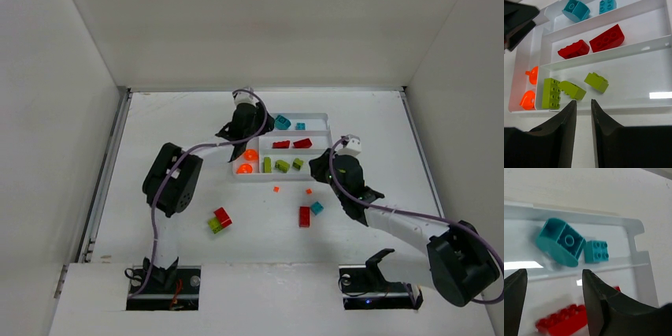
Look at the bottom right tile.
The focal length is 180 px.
The width of the small teal square located at (596, 251) is 1.4 inches.
In this image, the depth of the curved teal brick located at (558, 242) is roughly 8.7 inches.
The curved teal brick located at (558, 242) lies at a distance from the small teal square located at (596, 251) of about 3.0 inches.
